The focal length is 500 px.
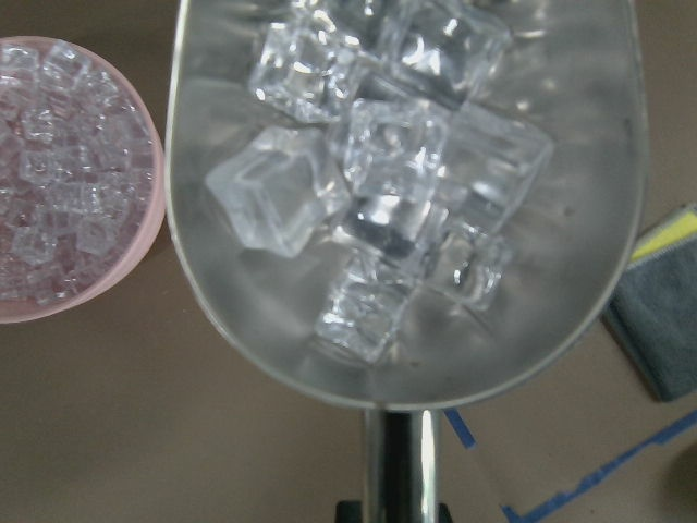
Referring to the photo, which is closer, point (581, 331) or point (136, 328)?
point (581, 331)

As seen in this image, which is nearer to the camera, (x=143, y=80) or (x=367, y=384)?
(x=367, y=384)

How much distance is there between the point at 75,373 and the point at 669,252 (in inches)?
19.65

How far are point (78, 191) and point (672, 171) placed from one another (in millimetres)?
480

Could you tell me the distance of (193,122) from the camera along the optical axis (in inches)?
6.91

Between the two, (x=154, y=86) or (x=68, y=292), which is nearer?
(x=68, y=292)

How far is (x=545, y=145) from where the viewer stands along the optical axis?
0.544ft

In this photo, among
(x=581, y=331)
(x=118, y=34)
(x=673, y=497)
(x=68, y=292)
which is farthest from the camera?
(x=118, y=34)

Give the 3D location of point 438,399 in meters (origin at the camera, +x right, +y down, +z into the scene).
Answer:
(0.023, 0.037, 0.133)

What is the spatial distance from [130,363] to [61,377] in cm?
5.8

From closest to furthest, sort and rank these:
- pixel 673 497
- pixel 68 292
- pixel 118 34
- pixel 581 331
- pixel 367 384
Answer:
pixel 367 384 < pixel 581 331 < pixel 68 292 < pixel 673 497 < pixel 118 34

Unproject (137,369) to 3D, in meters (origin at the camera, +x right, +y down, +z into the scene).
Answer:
(-0.175, 0.091, 0.416)

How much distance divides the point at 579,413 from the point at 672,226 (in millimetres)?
175

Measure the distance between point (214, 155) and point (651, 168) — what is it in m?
0.401

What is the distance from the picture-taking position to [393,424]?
12.4 cm

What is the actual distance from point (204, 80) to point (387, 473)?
5.53 inches

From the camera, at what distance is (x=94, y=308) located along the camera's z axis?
42.2 centimetres

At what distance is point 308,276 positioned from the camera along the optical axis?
166 millimetres

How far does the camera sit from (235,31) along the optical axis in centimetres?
17.6

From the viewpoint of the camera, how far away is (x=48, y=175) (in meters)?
0.373

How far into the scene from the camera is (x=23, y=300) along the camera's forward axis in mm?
365

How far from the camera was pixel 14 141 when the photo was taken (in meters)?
0.377

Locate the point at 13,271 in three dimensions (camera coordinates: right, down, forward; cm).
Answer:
(-24.7, 0.9, 36.8)
